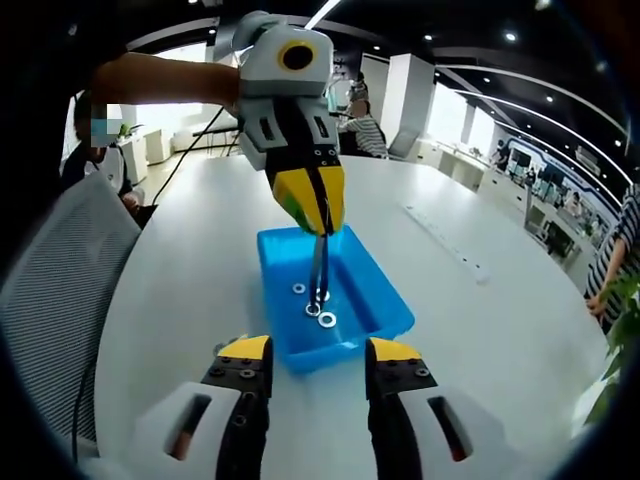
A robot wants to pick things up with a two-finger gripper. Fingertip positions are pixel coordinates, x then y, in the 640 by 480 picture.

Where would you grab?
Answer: [[290, 265], [344, 261]]

